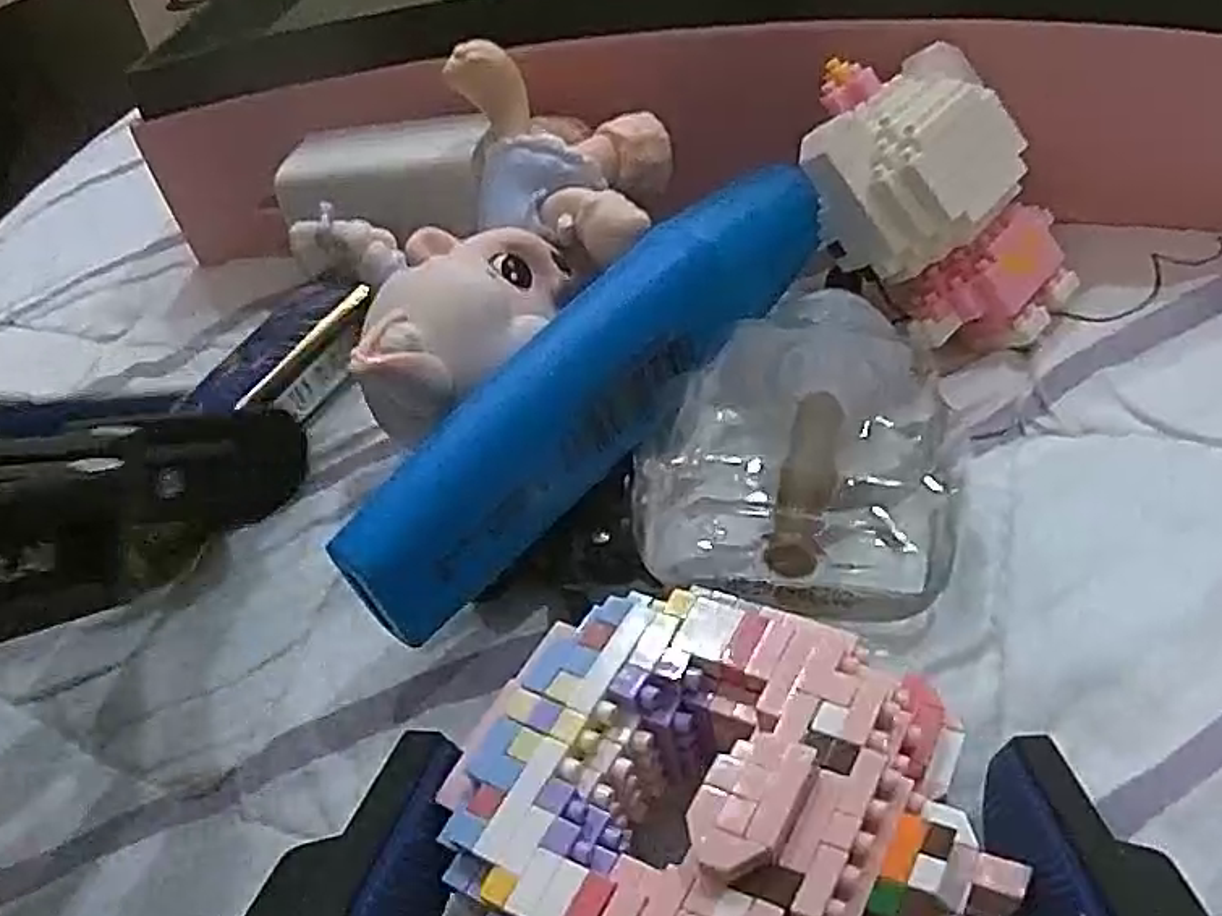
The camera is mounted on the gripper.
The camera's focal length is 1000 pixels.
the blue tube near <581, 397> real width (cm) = 2.2
